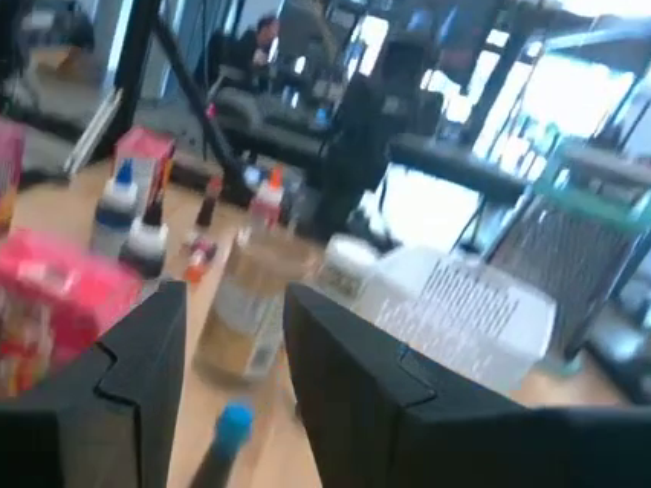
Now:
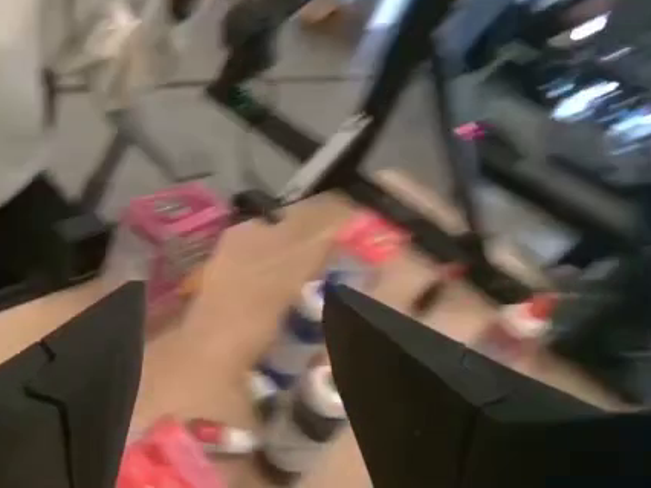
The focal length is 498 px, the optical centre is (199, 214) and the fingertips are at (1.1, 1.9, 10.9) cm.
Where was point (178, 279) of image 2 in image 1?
out of view
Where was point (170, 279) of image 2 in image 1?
out of view
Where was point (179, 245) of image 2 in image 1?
out of view
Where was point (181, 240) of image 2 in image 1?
out of view
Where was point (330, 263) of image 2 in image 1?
[120, 160]
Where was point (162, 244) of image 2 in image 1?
out of view
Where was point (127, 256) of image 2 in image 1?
out of view
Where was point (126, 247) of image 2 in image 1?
out of view
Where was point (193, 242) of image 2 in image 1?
out of view
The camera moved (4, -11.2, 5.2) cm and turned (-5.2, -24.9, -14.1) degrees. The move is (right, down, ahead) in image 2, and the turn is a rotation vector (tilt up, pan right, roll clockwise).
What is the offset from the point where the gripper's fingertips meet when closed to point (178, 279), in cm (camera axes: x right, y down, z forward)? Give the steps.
Match in image 1: out of view, so can't triangulate
Depth ≈ 35.8 cm
Right of the camera = (x - centre x) × depth / focal length = (178 - 199) × 35.8 / 498 = -1.5 cm
Down from the camera = (y - centre y) × depth / focal length = (279 - 214) × 35.8 / 498 = 4.7 cm
Offset = (right, down, depth) - fingertips = (-1.5, 4.7, 35.8) - (1.1, 1.9, 10.9) = (-2.6, 2.8, 24.9) cm
Between the fingers? no
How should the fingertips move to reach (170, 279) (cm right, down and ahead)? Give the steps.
Match in image 1: out of view, so can't triangulate
Depth ≈ 35.0 cm
Right of the camera = (x - centre x) × depth / focal length = (170 - 199) × 35.0 / 498 = -2.0 cm
Down from the camera = (y - centre y) × depth / focal length = (279 - 214) × 35.0 / 498 = 4.6 cm
Offset = (right, down, depth) - fingertips = (-2.0, 4.6, 35.0) - (1.1, 1.9, 10.9) = (-3.1, 2.7, 24.1) cm
Between the fingers? no
